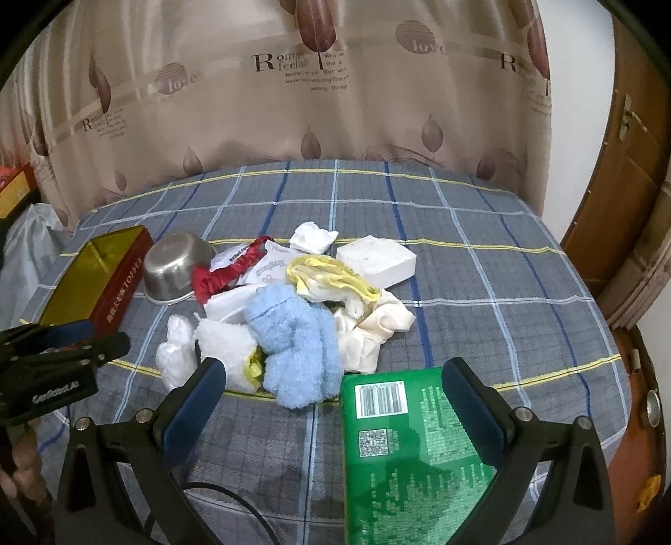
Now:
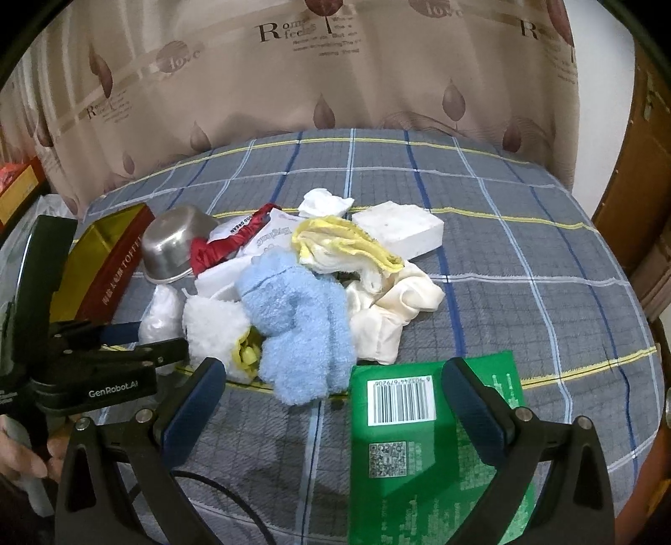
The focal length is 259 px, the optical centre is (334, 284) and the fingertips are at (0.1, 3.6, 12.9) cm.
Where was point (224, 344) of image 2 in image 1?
[236, 361]
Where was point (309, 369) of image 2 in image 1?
[307, 379]
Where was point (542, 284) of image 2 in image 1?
[505, 305]
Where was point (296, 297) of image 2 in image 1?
[295, 322]
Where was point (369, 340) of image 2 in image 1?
[353, 356]
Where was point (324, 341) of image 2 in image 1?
[319, 357]
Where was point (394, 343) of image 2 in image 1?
[373, 358]
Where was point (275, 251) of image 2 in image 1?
[277, 284]
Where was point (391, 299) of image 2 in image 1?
[370, 323]
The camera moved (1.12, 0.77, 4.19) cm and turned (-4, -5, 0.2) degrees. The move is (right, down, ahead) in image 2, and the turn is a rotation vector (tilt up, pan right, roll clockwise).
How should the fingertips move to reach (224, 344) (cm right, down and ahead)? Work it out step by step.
Same point in image 1: (236, 361)
Lens distortion: small
Corrected for the turn = (236, 361) rotated by (4, 5, -0.2) degrees = (263, 340)
Shift in x = 263 − 224 = 39 px
Pixels from centre = 263 − 334 = -71 px
Depth = (focal length × move right − pixels from centre × move ahead) ÷ shift = (259 × 1.12 − (-71) × 4.19) ÷ 39 = (290.08 − (-297.49)) ÷ 39 = 587.57 ÷ 39 = 15.1 cm
Right of the camera ≈ -6.9 cm
Down from the camera ≈ 3.8 cm
From the fingertips = (right, down, depth) − fingertips = (-6.9, 3.8, 15.1) − (0.1, 3.6, 12.9) = (-7.0, 0.2, 2.2) cm
If I closed now, would that point be between the fingertips? no
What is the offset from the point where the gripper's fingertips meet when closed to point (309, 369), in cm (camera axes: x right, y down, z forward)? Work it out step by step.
Same point in image 1: (307, 379)
Lens distortion: small
Corrected for the turn = (307, 379) rotated by (4, 5, -0.2) degrees = (330, 359)
Shift in x = 330 − 309 = 21 px
Pixels from centre = 330 − 334 = -4 px
Depth = (focal length × move right − pixels from centre × move ahead) ÷ shift = (259 × 1.12 − (-4) × 4.19) ÷ 21 = (290.08 − (-16.76)) ÷ 21 = 306.84 ÷ 21 = 14.6 cm
Right of the camera = (x − centre x) × depth ÷ focal length = (309 − 334) × 14.6 ÷ 259 = -1.4 cm
Down from the camera = (y − centre y) × depth ÷ focal length = (369 − 284) × 14.6 ÷ 259 = 4.8 cm
From the fingertips = (right, down, depth) − fingertips = (-1.4, 4.8, 14.6) − (0.1, 3.6, 12.9) = (-1.5, 1.2, 1.7) cm
If I closed now, would that point be between the fingertips? maybe
